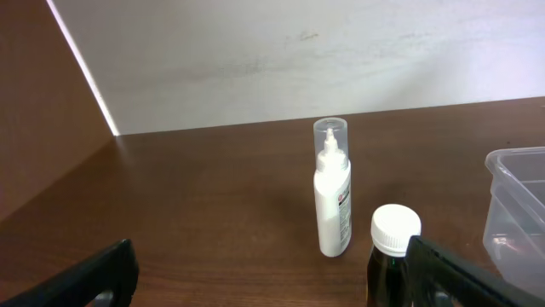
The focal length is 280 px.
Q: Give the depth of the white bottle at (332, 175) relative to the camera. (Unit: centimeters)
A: It's 24.5 centimeters away.
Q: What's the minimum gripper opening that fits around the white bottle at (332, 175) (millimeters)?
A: Best guess: 33 millimeters.
